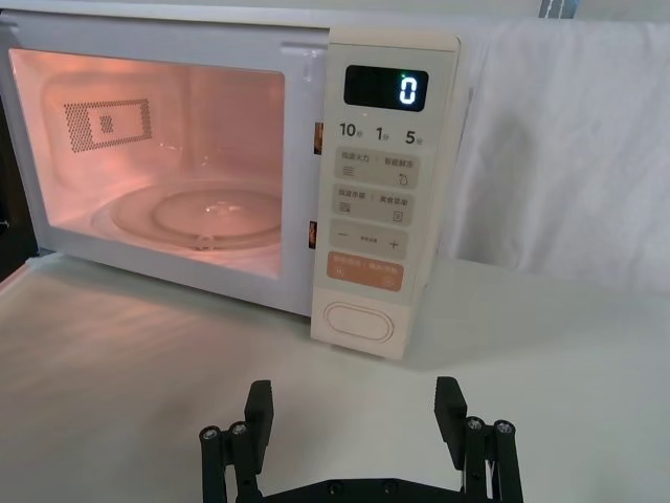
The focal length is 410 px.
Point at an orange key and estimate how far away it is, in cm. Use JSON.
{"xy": [365, 268], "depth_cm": 31.2}
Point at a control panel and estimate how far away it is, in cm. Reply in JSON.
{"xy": [356, 322], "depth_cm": 33.4}
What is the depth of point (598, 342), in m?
0.41
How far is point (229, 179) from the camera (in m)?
0.62
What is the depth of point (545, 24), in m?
0.51
